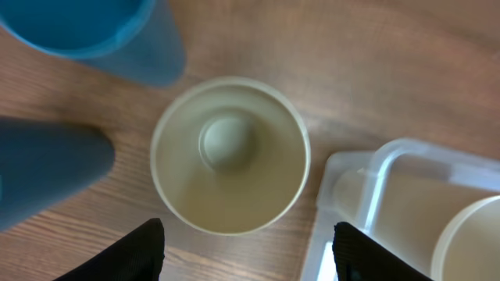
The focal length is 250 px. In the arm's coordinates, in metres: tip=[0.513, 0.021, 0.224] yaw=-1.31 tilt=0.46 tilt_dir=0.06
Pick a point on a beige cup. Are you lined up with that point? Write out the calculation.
Beige cup: pixel (231, 149)
Spot straight below the gripper: (233, 169)
Offset right in the image ≈ -0.001 m
Offset up in the image ≈ 0.022 m
Image right, in the arm's axes = (cos(yaw), sin(yaw)) = (cos(-1.31), sin(-1.31)) = (0.258, -0.966)
Image up, in the arm's axes = (-sin(yaw), cos(yaw)) = (0.966, 0.258)
Move = offset right × image right + offset up × image up = -0.001 × (0.258, -0.966) + 0.022 × (0.966, 0.258) = (0.021, 0.007) m
New position = tip + move = (0.513, 0.021) + (0.021, 0.007) = (0.534, 0.028) m
Distance to move = √(0.021² + 0.007²) = 0.022 m
Lined up (within 0.02 m)? 0.022 ≥ 0.02, so no
